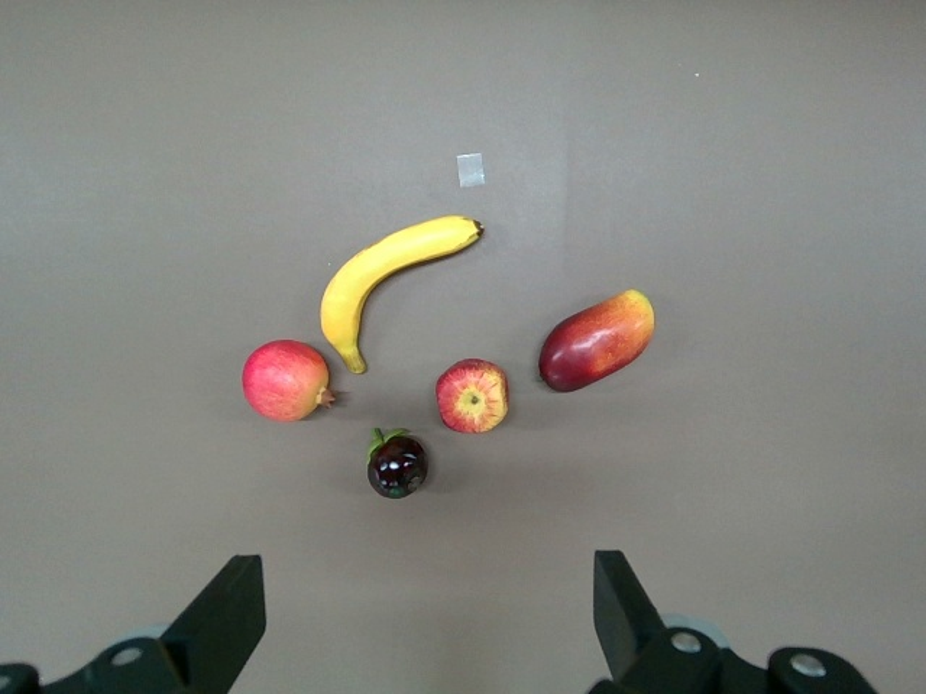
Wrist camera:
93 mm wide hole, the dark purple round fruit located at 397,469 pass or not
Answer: yes
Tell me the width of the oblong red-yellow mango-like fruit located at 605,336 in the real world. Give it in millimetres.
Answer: I'd say 62 mm.
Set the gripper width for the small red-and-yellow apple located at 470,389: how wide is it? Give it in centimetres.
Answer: 6.3 cm, roughly.
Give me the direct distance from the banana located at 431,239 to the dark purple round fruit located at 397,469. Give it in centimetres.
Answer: ~21.8 cm
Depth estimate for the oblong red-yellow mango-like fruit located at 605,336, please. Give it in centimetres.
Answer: It's about 50.1 cm away.
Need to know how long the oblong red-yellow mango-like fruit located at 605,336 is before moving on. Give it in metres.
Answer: My estimate is 0.115 m.
